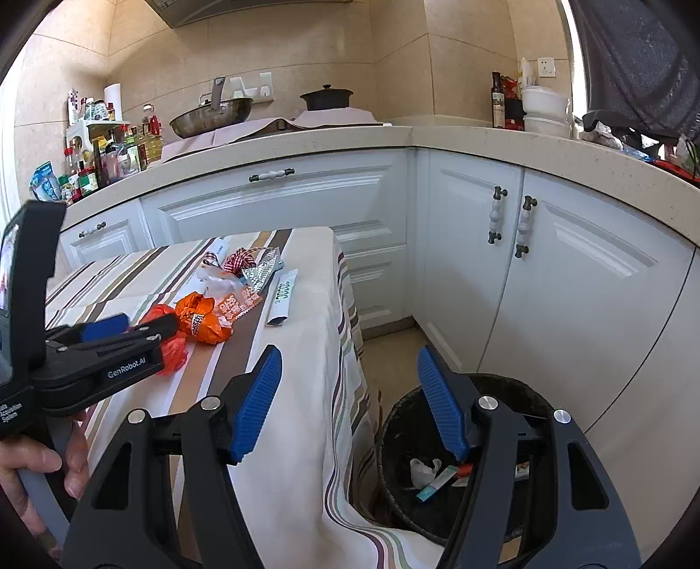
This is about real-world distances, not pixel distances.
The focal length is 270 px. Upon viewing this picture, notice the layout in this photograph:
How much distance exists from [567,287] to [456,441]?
0.434m

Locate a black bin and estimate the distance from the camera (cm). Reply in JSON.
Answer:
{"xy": [507, 389], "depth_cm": 34.7}

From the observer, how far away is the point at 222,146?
553 millimetres

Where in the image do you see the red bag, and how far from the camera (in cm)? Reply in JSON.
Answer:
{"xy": [173, 350], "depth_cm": 17.6}

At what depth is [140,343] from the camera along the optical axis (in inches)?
4.55

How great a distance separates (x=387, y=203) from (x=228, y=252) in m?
0.518

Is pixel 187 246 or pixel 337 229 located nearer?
pixel 187 246

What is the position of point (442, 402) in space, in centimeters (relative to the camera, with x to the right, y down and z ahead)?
(3.2, 4.2, 8.5)

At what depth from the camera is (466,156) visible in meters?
0.517

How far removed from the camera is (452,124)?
75.1 cm

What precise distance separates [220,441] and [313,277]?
0.856ft

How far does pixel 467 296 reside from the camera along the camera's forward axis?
0.653 m

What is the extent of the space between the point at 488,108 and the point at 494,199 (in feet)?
2.017

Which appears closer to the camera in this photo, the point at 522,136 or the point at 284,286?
the point at 284,286

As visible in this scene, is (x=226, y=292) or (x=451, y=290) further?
(x=451, y=290)

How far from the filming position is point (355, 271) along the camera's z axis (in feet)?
2.852

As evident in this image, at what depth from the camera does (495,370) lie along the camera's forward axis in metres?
0.578

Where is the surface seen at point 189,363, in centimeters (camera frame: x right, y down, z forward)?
(-14.3, 7.2, 20.0)

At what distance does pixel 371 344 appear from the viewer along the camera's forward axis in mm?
1045
